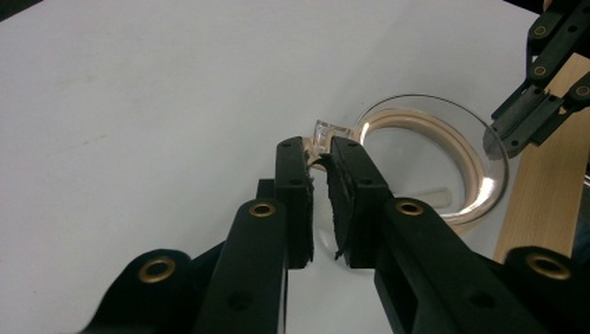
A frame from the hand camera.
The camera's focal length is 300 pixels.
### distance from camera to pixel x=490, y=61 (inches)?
Pixel x=490, y=61 sits about 13.9 inches away.

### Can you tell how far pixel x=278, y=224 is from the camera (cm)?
Its depth is about 7.1 centimetres.

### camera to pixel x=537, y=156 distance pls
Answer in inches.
It's roughly 11.7 inches from the lens.

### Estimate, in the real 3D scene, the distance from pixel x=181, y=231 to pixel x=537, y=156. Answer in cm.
Just about 33.8 centimetres.

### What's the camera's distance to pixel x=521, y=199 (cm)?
Close to 26.8 centimetres.

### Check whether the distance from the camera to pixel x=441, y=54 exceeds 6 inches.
Yes

